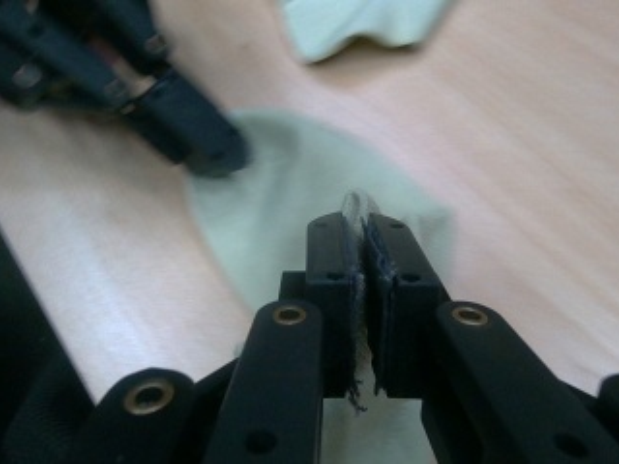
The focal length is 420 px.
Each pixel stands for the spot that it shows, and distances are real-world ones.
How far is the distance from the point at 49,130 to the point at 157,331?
101mm

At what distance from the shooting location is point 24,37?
0.376ft

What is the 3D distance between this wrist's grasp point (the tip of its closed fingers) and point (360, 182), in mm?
56

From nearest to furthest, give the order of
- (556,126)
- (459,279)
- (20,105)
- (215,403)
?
(215,403), (20,105), (459,279), (556,126)

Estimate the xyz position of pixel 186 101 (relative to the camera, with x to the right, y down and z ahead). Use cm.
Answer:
(-4.1, -4.4, 14.0)

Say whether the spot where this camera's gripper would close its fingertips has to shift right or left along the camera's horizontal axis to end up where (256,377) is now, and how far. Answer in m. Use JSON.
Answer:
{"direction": "left", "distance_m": 0.017}

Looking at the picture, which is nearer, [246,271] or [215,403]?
[215,403]

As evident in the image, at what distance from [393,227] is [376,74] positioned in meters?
0.11

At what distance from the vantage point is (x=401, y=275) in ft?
0.26

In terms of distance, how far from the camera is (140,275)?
149 millimetres

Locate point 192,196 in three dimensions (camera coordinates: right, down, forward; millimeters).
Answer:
(-44, -14, 160)

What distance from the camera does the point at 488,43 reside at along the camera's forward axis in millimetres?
193

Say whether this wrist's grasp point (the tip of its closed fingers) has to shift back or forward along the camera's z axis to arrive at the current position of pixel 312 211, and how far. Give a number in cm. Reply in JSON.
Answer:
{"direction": "forward", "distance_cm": 4.0}

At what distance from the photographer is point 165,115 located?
13.6cm

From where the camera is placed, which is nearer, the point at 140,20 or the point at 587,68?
the point at 140,20

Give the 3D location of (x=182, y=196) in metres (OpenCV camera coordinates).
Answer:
(-0.048, -0.014, 0.161)

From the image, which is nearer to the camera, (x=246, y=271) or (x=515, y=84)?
(x=246, y=271)

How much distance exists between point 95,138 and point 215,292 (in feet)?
0.28

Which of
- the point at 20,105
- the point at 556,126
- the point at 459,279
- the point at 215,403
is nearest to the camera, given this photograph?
the point at 215,403

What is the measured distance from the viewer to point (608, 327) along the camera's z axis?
14.0 centimetres

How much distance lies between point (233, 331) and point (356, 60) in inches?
5.09

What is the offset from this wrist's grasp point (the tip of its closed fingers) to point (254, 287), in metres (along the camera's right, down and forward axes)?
(-0.029, 0.012, 0.032)

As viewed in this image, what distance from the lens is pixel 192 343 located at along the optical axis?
0.14m

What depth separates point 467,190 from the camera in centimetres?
16.1

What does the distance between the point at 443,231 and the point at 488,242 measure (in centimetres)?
1.6

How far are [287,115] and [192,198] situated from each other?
0.170ft

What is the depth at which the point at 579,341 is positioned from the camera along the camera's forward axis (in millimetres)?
138
